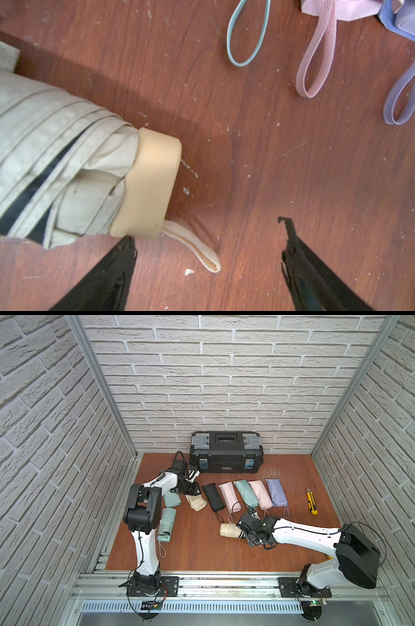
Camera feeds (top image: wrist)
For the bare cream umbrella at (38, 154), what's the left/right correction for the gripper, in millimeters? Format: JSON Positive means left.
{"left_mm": 67}
